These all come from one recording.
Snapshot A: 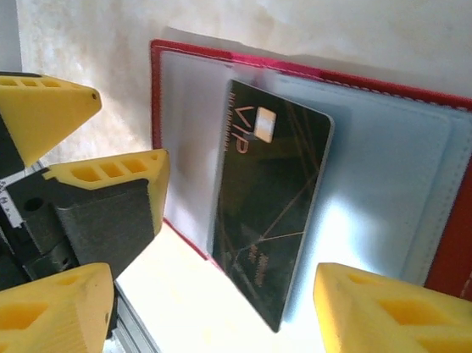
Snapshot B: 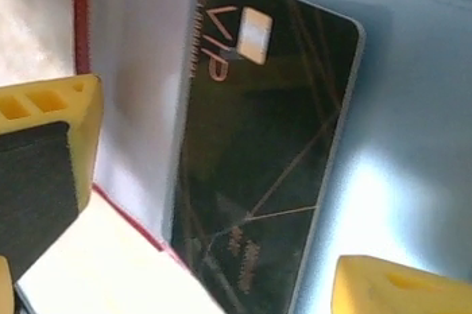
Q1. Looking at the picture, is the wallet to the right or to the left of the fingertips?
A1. right

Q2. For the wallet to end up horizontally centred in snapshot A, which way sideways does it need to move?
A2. left

